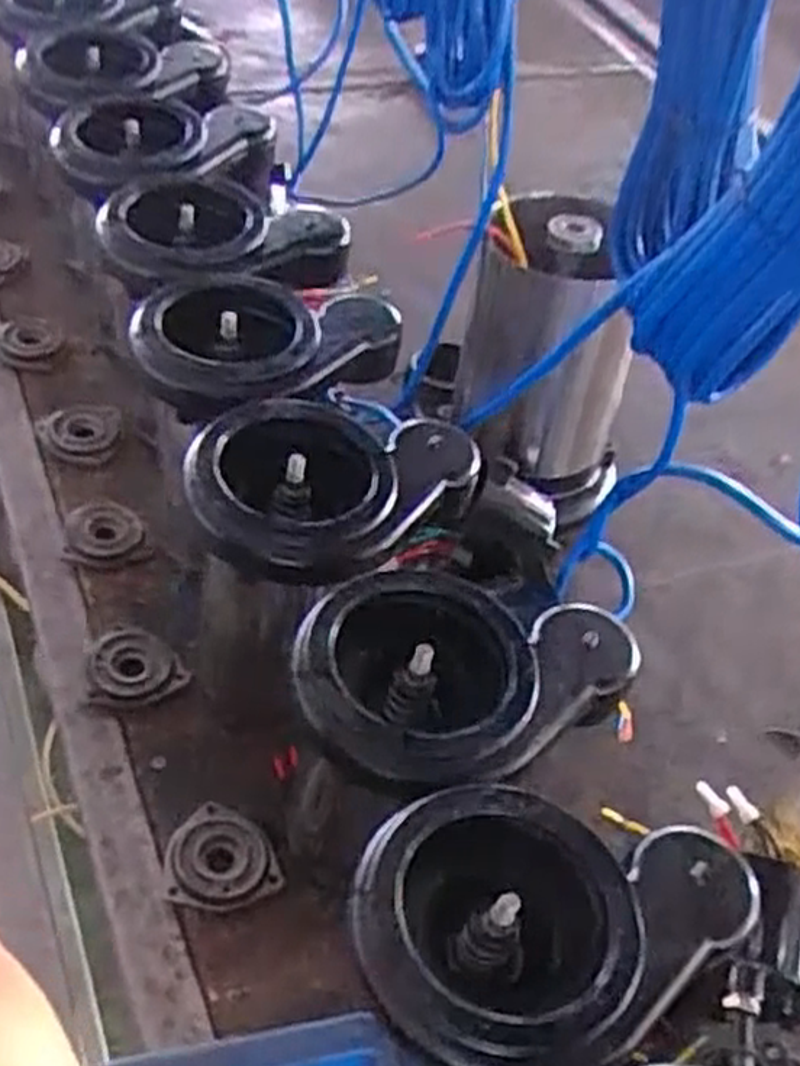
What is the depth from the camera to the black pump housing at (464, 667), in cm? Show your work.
Edge pixels: (293, 638), (614, 709)
True size parallel to the image plane ≈ 16.0 cm
Size in pixels = √((614 - 293)² + (709 - 638)²) = 329 px
Focal length ≈ 1060 px
Depth = focal length · true size / size in pixels = 1060 · 16.0 / 329 = 51.6 cm
